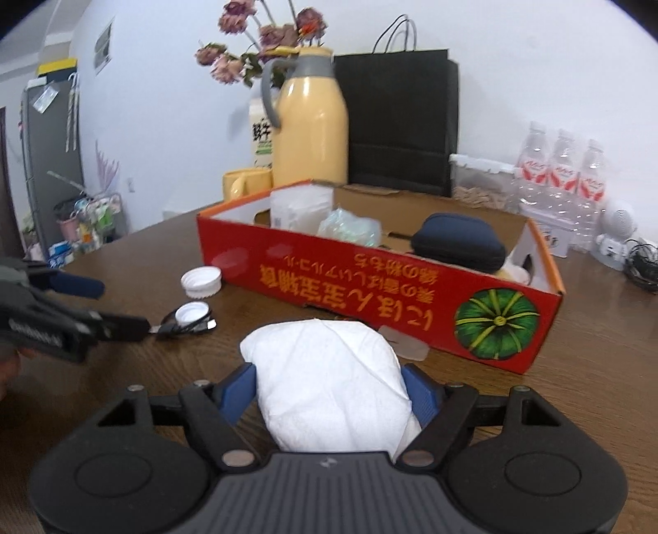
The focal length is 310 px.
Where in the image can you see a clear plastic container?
[302, 210]

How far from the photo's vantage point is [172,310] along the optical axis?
0.264 meters

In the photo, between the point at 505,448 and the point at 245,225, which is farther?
the point at 245,225

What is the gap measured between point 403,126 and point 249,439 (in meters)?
0.547

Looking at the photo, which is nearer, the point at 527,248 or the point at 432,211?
the point at 527,248

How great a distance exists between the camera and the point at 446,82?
398 mm

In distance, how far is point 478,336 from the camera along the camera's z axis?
196 millimetres

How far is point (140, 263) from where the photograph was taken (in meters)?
0.360

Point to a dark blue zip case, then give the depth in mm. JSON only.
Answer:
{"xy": [459, 242], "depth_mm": 202}

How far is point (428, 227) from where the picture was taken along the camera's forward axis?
22.8cm

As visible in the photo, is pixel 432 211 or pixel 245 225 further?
pixel 432 211

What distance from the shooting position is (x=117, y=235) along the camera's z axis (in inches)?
61.11

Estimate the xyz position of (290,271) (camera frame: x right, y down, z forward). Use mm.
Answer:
(-33, -21, 253)

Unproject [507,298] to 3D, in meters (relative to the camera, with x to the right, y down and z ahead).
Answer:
(0.114, 0.001, 0.173)

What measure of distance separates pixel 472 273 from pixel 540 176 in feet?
1.463

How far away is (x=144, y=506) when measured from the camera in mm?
36

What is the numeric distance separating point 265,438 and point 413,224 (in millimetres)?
345

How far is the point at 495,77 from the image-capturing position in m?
0.426

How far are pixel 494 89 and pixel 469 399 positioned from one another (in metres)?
0.641
